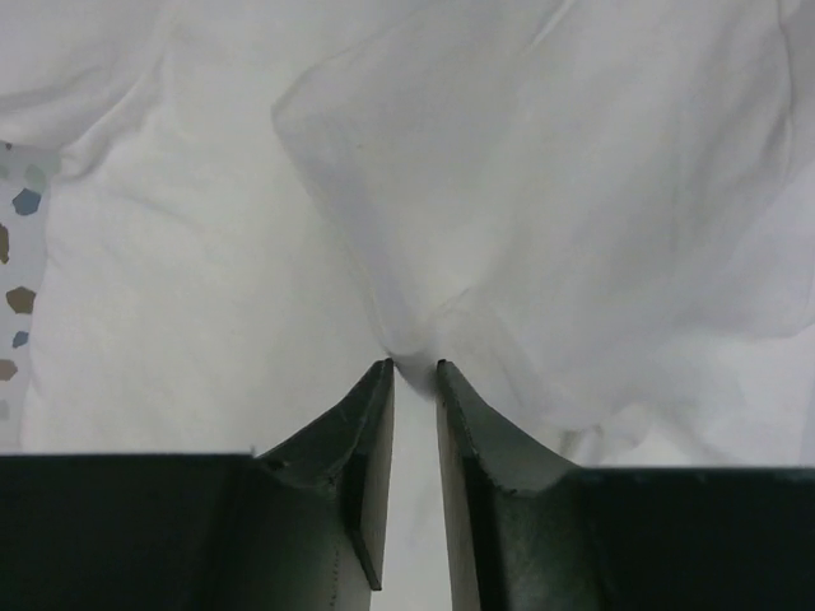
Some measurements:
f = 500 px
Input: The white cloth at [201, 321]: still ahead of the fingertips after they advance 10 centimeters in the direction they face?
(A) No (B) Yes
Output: A
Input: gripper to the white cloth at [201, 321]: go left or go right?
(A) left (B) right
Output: A
